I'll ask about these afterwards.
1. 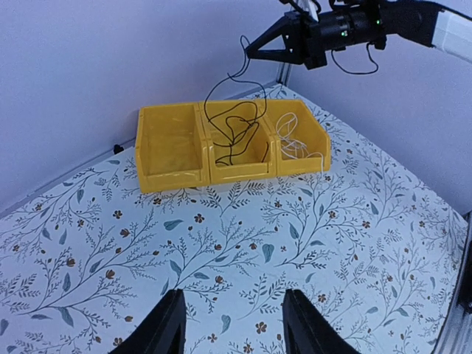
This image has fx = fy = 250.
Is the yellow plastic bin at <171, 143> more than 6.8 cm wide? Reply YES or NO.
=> YES
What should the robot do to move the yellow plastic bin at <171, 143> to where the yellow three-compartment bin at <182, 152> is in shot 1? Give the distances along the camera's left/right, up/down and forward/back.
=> 2.7 cm to the right, 2.2 cm down, 1.4 cm back
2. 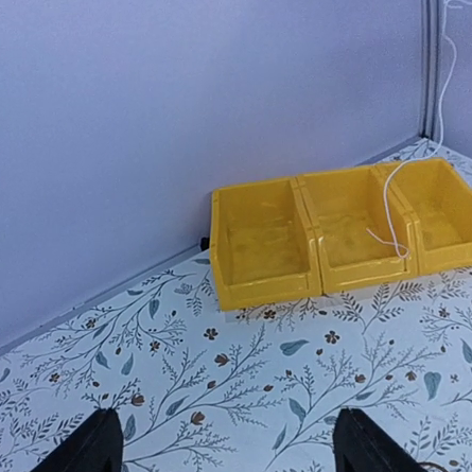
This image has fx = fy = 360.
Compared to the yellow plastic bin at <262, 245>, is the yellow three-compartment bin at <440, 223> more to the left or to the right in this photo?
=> Right
